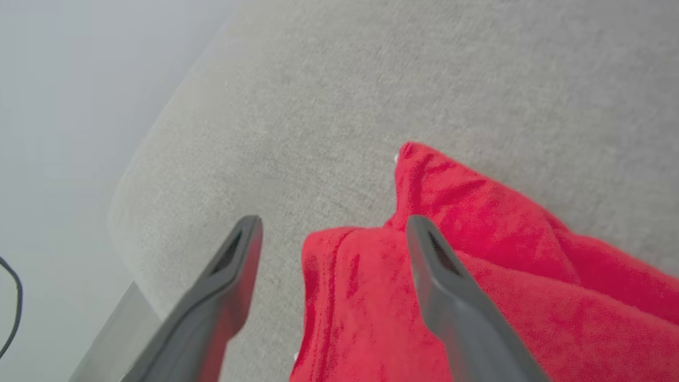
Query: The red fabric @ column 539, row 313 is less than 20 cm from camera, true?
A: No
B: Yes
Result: B: Yes
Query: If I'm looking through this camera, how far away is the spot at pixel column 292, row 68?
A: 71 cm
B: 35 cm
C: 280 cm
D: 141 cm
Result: B: 35 cm
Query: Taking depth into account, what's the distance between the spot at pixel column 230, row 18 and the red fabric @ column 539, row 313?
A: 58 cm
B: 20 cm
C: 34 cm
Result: A: 58 cm
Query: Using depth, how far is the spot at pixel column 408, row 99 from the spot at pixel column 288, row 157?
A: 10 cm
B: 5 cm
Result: A: 10 cm
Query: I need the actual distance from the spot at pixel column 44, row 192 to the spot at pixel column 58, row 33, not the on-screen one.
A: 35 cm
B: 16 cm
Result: A: 35 cm
